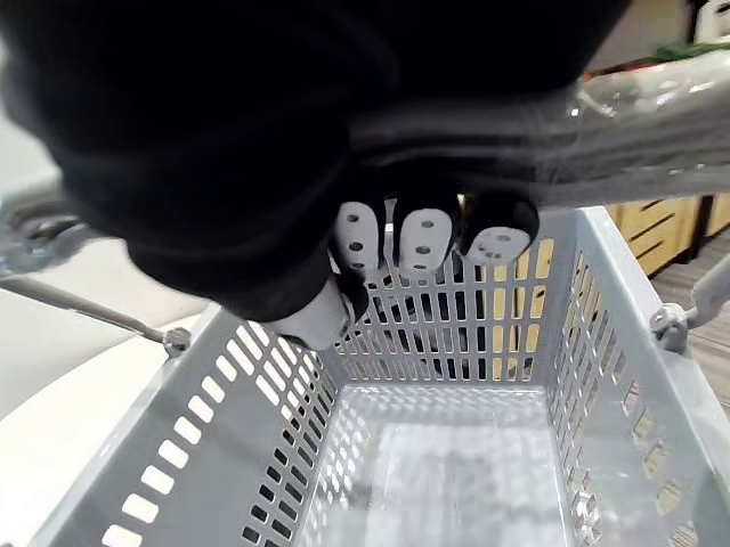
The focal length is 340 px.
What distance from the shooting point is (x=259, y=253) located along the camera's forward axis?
63 mm

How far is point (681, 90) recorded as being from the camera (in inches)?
2.55

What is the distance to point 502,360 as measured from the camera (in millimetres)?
315

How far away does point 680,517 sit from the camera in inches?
3.69

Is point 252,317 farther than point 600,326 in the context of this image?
No

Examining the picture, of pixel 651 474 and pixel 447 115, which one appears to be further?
pixel 651 474

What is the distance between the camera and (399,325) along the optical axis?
1.023 feet

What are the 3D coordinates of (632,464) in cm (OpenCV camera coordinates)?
(10.1, 6.5, 12.5)

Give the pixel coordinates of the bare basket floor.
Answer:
[457,479]

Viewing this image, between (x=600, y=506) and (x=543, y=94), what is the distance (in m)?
0.183

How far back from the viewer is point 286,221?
6.1cm

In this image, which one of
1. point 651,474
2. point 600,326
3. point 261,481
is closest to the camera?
point 651,474

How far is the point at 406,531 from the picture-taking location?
28.1 centimetres

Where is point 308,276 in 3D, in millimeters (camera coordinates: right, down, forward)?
(-10, -2, 73)

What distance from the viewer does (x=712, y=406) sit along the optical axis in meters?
0.093

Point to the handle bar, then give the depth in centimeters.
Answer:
(638, 96), 6.8 centimeters

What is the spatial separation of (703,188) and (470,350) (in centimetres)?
25.9

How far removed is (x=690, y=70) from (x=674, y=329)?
8.3 centimetres

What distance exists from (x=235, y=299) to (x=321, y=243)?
0.021 meters
